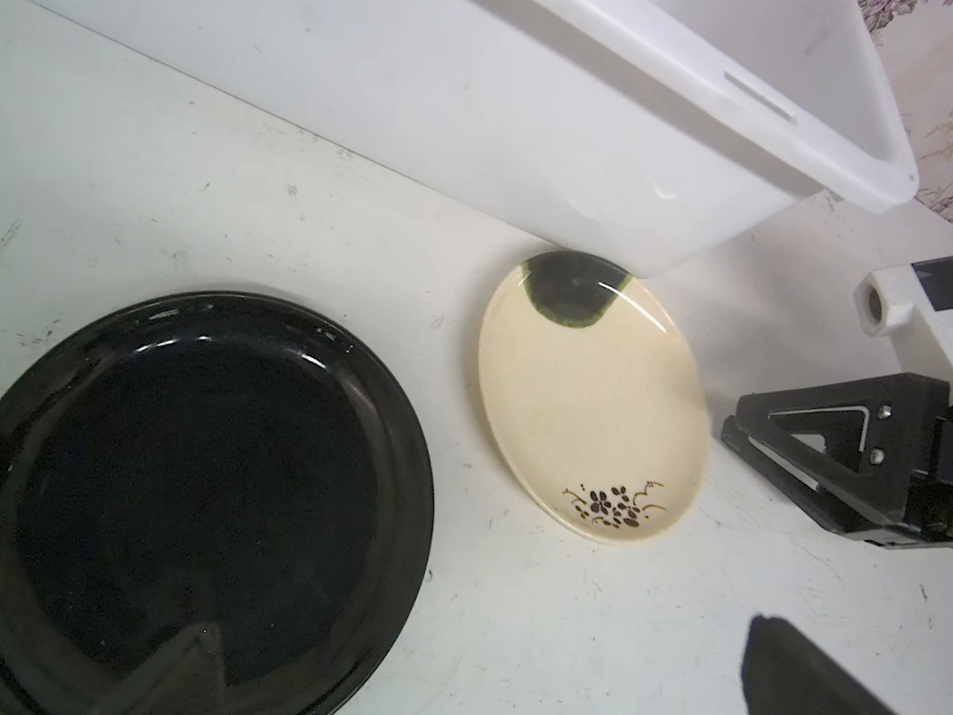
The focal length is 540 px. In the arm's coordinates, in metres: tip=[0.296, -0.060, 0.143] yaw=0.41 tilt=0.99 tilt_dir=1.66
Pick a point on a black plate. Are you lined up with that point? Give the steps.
Black plate: at (195, 473)
Where the gripper would land if it went straight down: (333, 641)
Gap right in the image ≈ -0.053 m
Gap up in the image ≈ 0.053 m
Image right, in the arm's axes = (cos(yaw), sin(yaw)) = (cos(0.41), sin(0.41)) = (0.917, 0.399)
Image up, in the arm's axes = (-sin(yaw), cos(yaw)) = (-0.399, 0.917)
Move = gap right × image right + gap up × image up = -0.053 × (0.917, 0.399) + 0.053 × (-0.399, 0.917) = (-0.070, 0.027) m
Goal = tip + move = (0.296, -0.060) + (-0.070, 0.027) = (0.226, -0.033) m
Length of the move = √((-0.070)² + 0.027²) = 0.075 m
Lined up (within 0.02 m)? 0.075 ≥ 0.02, so no
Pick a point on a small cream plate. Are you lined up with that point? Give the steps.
Small cream plate: at (586, 362)
Where the gripper would land if it went straight down: (333, 641)
Gap right in the image ≈ 0.129 m
Gap up in the image ≈ 0.128 m
Image right, in the arm's axes = (cos(yaw), sin(yaw)) = (cos(0.41), sin(0.41)) = (0.917, 0.399)
Image up, in the arm's axes = (-sin(yaw), cos(yaw)) = (-0.399, 0.917)
Move = gap right × image right + gap up × image up = 0.129 × (0.917, 0.399) + 0.128 × (-0.399, 0.917) = (0.067, 0.169) m
Goal = tip + move = (0.296, -0.060) + (0.067, 0.169) = (0.363, 0.109) m
Length of the move = √(0.067² + 0.169²) = 0.182 m
Lined up (within 0.02 m)? 0.182 ≥ 0.02, so no
